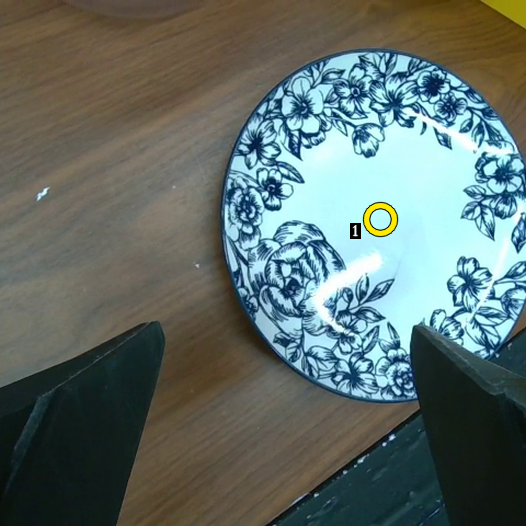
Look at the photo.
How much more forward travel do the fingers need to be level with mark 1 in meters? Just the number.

0.126

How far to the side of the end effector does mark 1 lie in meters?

0.056 right

